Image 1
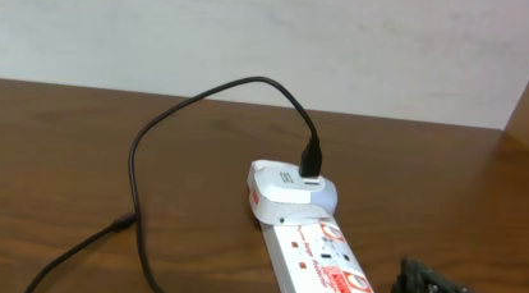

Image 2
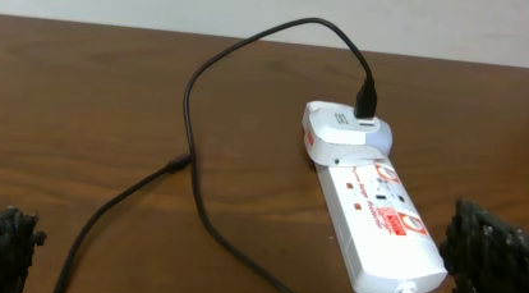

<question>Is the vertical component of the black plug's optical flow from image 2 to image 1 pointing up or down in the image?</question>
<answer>Down.</answer>
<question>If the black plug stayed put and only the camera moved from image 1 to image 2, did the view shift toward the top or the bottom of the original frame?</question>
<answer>The bottom.</answer>
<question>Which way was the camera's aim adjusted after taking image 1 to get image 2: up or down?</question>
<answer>Down.</answer>
